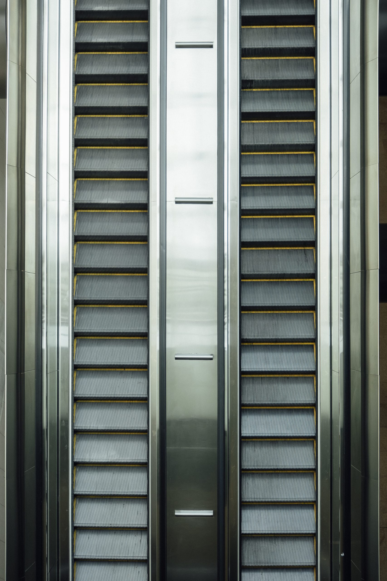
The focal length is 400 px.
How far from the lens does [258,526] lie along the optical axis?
240 centimetres

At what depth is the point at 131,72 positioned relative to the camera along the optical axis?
2477mm

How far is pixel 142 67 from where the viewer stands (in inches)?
98.0

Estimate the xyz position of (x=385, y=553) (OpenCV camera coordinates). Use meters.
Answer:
(1.17, 1.60, 2.42)

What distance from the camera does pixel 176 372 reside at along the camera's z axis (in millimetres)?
2430

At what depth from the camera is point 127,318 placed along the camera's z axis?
2.48 meters

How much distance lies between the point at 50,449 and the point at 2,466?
0.33 metres

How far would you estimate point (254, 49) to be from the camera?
243 cm

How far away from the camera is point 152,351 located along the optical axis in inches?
94.1

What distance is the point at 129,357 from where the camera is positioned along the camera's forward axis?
2.47 metres

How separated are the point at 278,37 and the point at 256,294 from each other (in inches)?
62.7

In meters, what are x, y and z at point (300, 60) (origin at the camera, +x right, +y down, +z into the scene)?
(0.66, -1.42, 2.45)

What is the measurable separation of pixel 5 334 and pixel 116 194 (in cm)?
111

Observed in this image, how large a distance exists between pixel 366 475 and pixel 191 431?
3.31ft

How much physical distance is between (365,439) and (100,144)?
2.35 meters

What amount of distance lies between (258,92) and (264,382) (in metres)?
1.78

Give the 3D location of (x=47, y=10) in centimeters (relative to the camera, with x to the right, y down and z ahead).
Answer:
(-90, -172, 244)

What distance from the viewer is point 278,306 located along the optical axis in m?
2.42
